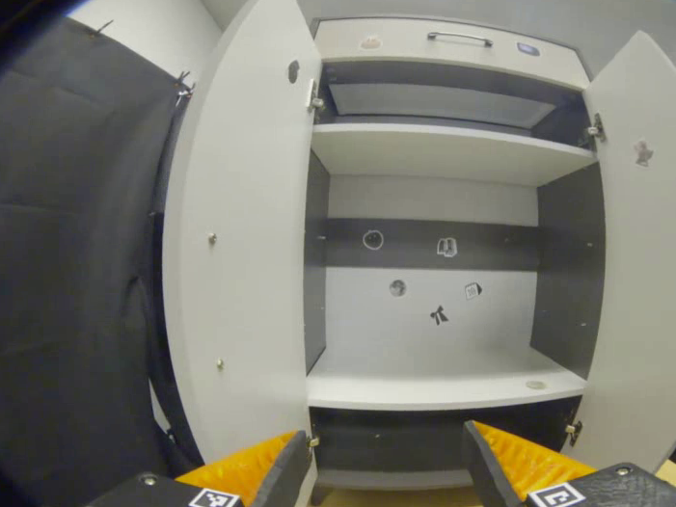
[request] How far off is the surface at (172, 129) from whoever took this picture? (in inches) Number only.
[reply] 40.2
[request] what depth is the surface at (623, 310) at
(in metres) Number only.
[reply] 0.297
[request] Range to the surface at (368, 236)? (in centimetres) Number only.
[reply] 70.8
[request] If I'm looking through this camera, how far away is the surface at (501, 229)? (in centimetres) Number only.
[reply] 65.0
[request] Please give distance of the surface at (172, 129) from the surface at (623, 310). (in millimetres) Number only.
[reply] 1465
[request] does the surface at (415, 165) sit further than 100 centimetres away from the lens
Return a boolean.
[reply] False
